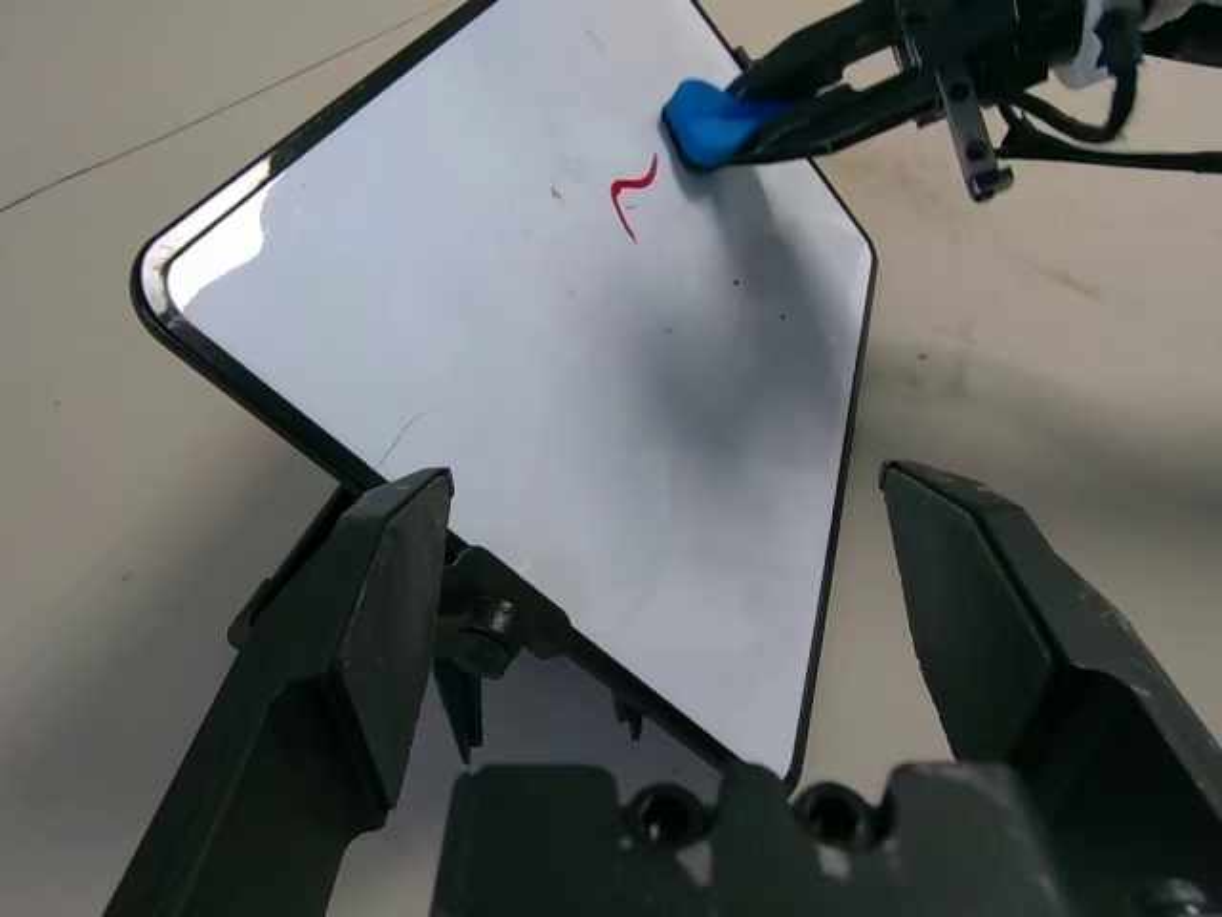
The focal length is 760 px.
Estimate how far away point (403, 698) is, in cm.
9.3
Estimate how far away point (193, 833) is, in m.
0.061
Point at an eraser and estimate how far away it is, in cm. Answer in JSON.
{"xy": [711, 125], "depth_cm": 26.7}
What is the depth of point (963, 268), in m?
0.380
